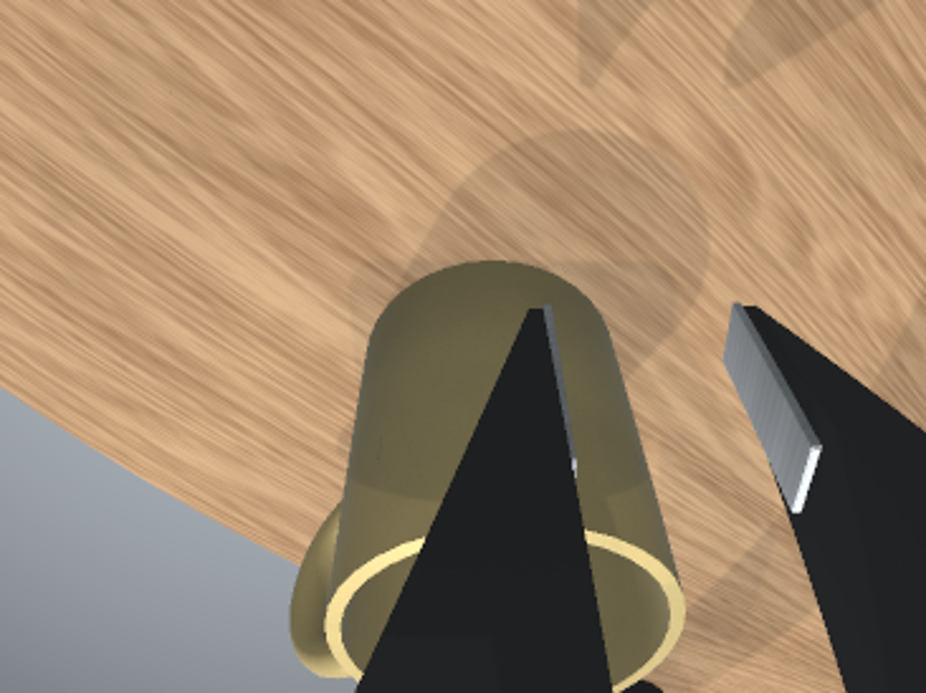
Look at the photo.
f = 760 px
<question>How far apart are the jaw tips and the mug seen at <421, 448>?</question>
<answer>Around 1.9 inches</answer>
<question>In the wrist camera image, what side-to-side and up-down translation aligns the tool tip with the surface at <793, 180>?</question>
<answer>Right by 2.2 inches and up by 0.1 inches</answer>
